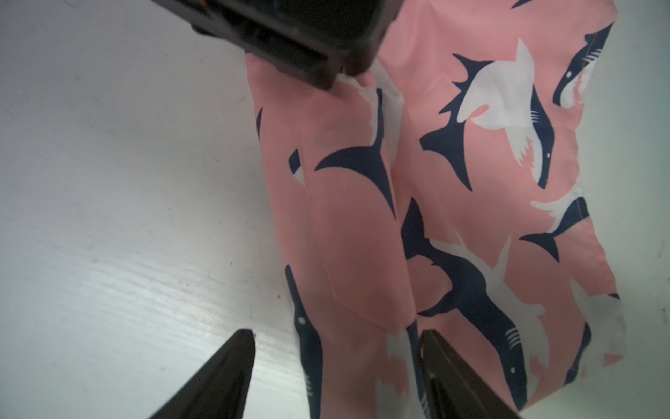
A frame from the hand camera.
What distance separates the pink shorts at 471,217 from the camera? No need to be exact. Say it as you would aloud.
Seven inches
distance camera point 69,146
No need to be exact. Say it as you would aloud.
Five inches
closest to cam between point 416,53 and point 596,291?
Point 416,53
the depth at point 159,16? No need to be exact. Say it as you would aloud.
Five inches
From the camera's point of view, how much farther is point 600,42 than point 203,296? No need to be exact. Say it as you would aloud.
Three inches
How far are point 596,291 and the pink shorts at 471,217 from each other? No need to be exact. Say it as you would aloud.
Six inches
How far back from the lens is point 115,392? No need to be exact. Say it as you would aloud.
Five inches
